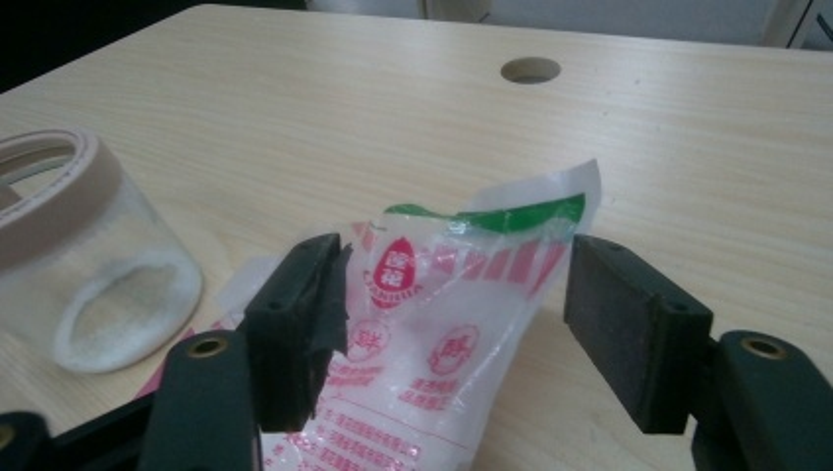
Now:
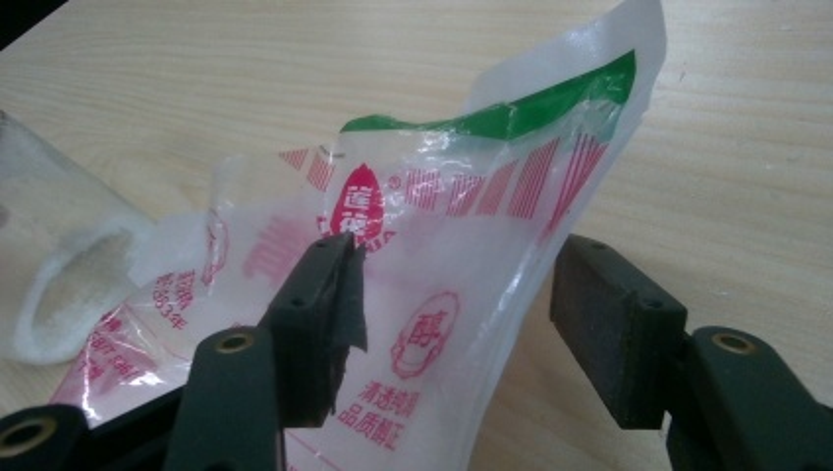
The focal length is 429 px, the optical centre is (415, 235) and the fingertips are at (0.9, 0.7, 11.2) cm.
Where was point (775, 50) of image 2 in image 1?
[671, 191]
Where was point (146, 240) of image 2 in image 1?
[190, 275]
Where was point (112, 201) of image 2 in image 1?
[161, 236]
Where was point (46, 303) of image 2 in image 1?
[84, 321]
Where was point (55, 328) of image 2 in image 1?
[97, 342]
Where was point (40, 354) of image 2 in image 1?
[77, 364]
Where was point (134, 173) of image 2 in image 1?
[171, 216]
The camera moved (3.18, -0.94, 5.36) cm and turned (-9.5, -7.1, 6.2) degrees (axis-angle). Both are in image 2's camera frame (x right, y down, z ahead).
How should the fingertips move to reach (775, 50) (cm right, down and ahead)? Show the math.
Match in image 1: (671, 191)
Lens distortion: small
With the camera's turn undone = (671, 191) rotated by (9.5, 7.1, -6.2) degrees = (750, 75)
Shift in x = 750 - 775 = -25 px
Pixels from centre = 750 - 415 = 335 px
Depth = (focal length * move right - pixels from centre * move ahead) / shift = (429 * 3.18 - 335 * 5.36) / (-25) = (1364.22 - 1795.6) / (-25) = -431.38 / (-25) = 17.3 cm
Right of the camera: about 14.6 cm
Down from the camera: about -7.6 cm
From the fingertips = (right, down, depth) - fingertips = (14.6, -7.6, 17.3) - (0.9, 0.7, 11.2) = (13.7, -8.3, 6.1) cm
Between the fingers? no
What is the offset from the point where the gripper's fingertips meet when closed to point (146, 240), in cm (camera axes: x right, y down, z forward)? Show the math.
Match in image 1: (190, 275)
Lens distortion: small
With the camera's turn undone = (190, 275) rotated by (9.5, 7.1, -6.2) degrees = (256, 223)
Shift in x = 256 - 146 = 110 px
Pixels from centre = 256 - 415 = -159 px
Depth = (focal length * move right - pixels from centre * move ahead) / shift = (429 * 3.18 - (-159) * 5.36) / 110 = (1364.22 - (-852.24)) / 110 = 2216.46 / 110 = 20.1 cm
Right of the camera = (x - centre x) * depth / focal length = (146 - 415) * 20.1 / 429 = -12.6 cm
Down from the camera = (y - centre y) * depth / focal length = (240 - 235) * 20.1 / 429 = 0.2 cm
From the fingertips = (right, down, depth) - fingertips = (-12.6, 0.2, 20.1) - (0.9, 0.7, 11.2) = (-13.5, -0.5, 8.9) cm
Between the fingers? no
